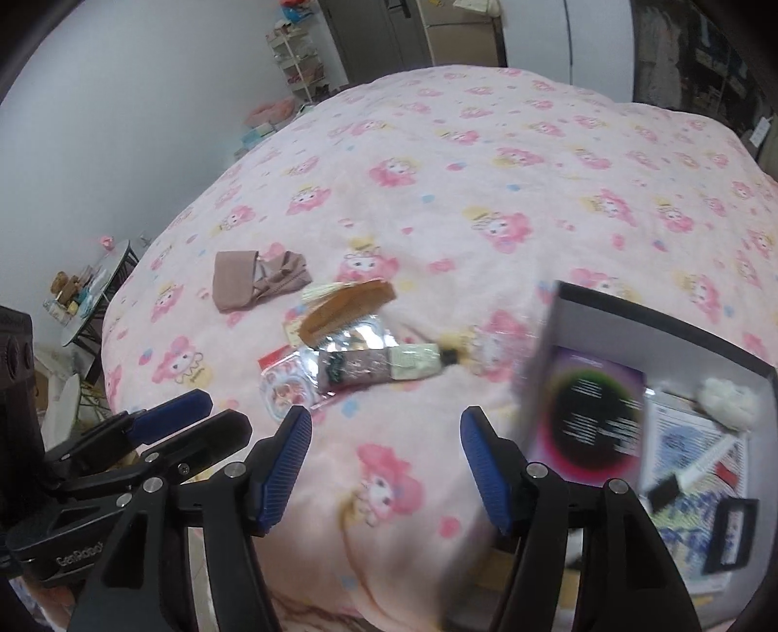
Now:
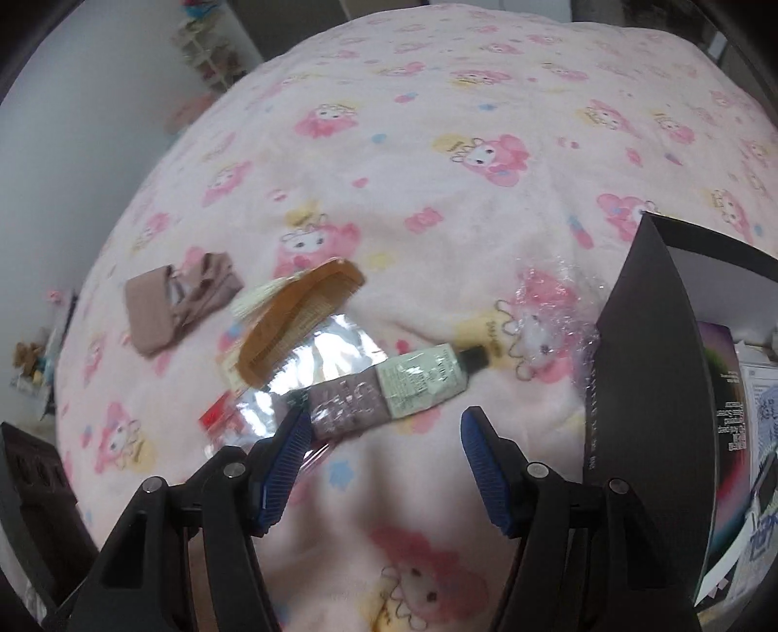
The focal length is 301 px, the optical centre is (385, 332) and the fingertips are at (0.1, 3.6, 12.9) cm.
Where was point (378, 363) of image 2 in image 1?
[391, 346]
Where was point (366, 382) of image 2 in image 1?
[381, 355]
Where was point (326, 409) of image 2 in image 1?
[353, 365]
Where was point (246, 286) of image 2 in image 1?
[314, 281]
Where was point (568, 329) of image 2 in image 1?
[514, 351]
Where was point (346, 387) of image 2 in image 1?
[368, 355]
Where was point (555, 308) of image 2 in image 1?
[507, 337]
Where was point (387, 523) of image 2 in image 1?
[370, 442]
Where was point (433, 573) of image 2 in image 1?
[391, 483]
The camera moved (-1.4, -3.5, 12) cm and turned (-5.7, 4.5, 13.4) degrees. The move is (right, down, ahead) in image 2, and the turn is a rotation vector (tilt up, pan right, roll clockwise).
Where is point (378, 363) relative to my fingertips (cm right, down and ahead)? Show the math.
In image 1: (391, 346)
Lens distortion: small
Without the rotation = (391, 346) rotated by (5.7, -4.5, -13.4) degrees = (367, 317)
Disparity in y = 317 - 363 = -46 px
Pixels from centre = 317 - 332 = -15 px
Depth = (focal length · move down - pixels from centre · move ahead) / disparity = (301 · (-3.5) - (-15) · 12) / (-46) = (-1053.5 - (-180)) / (-46) = -873.5 / (-46) = 19.0 cm
Right of the camera = (x - centre x) · depth / focal length = (378 - 385) · 19.0 / 301 = -0.4 cm
Down from the camera = (y - centre y) · depth / focal length = (363 - 332) · 19.0 / 301 = 2.0 cm
Offset = (right, down, depth) - fingertips = (-0.4, 2.0, 19.0) - (0.1, 3.6, 12.9) = (-0.5, -1.6, 6.1) cm
Between the fingers? no
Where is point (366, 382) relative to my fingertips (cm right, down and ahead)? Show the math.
In image 1: (381, 355)
Lens distortion: small
Without the rotation = (381, 355) rotated by (5.7, -4.5, -13.4) degrees = (359, 328)
Disparity in y = 328 - 382 = -54 px
Pixels from centre = 328 - 332 = -4 px
Depth = (focal length · move down - pixels from centre · move ahead) / disparity = (301 · (-3.5) - (-4) · 12) / (-54) = (-1053.5 - (-48)) / (-54) = -1005.5 / (-54) = 18.6 cm
Right of the camera = (x - centre x) · depth / focal length = (366 - 385) · 18.6 / 301 = -1.2 cm
Down from the camera = (y - centre y) · depth / focal length = (382 - 332) · 18.6 / 301 = 3.1 cm
Offset = (right, down, depth) - fingertips = (-1.2, 3.1, 18.6) - (0.1, 3.6, 12.9) = (-1.3, -0.5, 5.7) cm
Between the fingers? no
